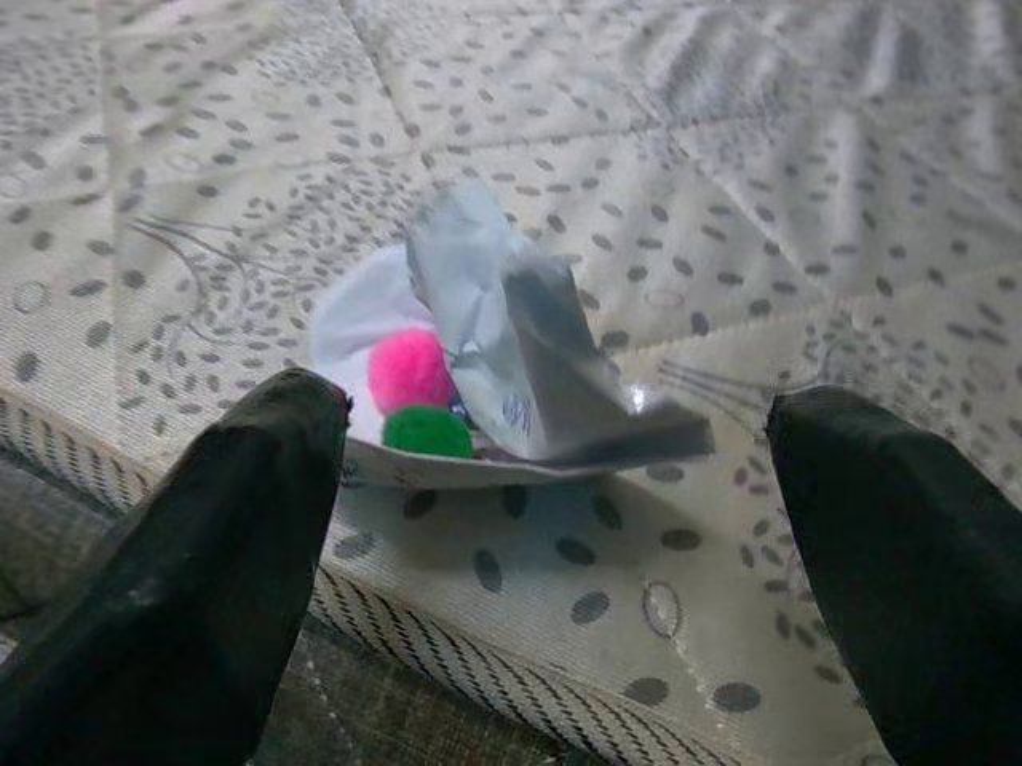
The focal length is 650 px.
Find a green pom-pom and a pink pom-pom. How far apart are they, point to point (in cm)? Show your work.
Green pom-pom: at (423, 430), depth ≈ 13.9 cm
Pink pom-pom: at (409, 374), depth ≈ 15.0 cm
Difference in the image plane ≈ 1.3 cm
Depth difference = 15.0 − 13.9 = 1.1 cm
Total distance = √(difference in the image plane² + depth difference²) = √(1.3² + 1.1²) = 1.7 cm
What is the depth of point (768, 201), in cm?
22.5
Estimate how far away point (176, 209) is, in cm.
19.3
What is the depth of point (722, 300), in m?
0.191
